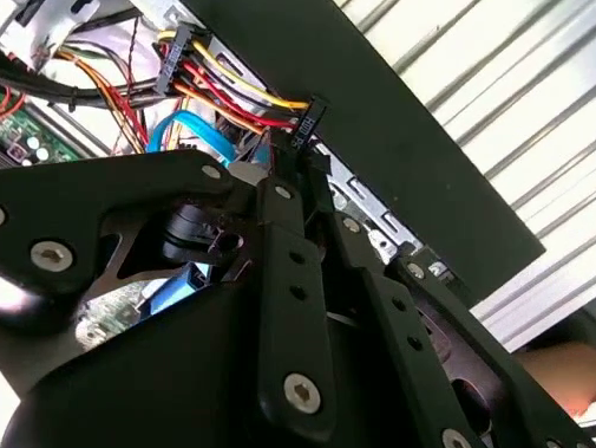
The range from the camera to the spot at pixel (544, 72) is 364 millimetres.
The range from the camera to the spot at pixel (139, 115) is 308 millimetres.
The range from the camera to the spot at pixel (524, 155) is 397 millimetres.
